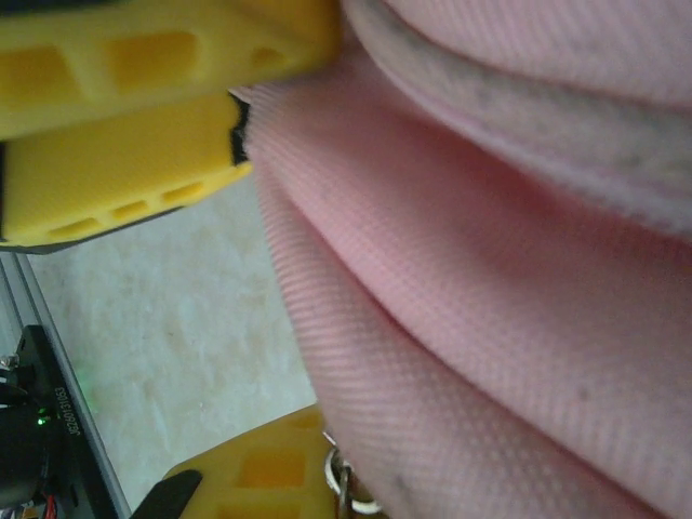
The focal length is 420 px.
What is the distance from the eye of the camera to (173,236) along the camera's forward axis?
23.0cm

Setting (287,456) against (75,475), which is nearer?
(287,456)

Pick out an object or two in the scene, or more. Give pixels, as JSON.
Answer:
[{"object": "small metal ring", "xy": [344, 489]}]

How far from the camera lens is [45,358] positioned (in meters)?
0.305

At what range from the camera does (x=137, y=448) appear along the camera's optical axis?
231mm

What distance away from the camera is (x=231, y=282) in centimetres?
19.4

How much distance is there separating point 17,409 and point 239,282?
200 millimetres

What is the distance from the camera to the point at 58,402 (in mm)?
284

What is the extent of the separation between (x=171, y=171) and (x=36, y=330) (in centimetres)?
33.8

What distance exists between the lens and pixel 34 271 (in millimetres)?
370

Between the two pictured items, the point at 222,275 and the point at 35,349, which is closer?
the point at 222,275

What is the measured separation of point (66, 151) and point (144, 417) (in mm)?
204

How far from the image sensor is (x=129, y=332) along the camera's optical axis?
0.818 feet

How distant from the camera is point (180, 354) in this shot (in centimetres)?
21.4

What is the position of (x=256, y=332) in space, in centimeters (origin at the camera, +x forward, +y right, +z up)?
(18.0, -3.9, -3.1)

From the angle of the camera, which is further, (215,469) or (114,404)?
(114,404)

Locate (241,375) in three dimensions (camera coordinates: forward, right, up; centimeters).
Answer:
(18.3, -4.6, -5.0)

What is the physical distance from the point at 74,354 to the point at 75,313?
0.097 ft
